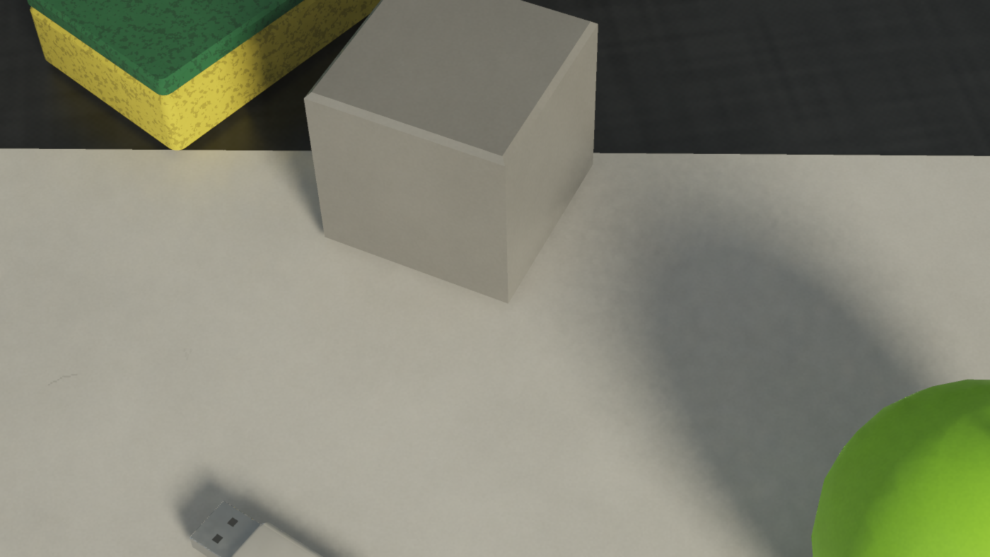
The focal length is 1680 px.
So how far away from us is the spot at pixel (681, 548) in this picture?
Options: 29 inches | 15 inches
15 inches
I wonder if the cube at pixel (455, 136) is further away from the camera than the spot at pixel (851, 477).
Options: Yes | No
Yes
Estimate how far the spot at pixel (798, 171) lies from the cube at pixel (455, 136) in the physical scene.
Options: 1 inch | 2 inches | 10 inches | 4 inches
4 inches
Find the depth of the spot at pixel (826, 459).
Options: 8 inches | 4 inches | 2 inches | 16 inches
16 inches
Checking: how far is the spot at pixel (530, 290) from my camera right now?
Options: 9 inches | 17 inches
17 inches
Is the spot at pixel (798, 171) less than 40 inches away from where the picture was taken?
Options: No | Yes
Yes
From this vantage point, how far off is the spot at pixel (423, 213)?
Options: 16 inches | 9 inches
16 inches
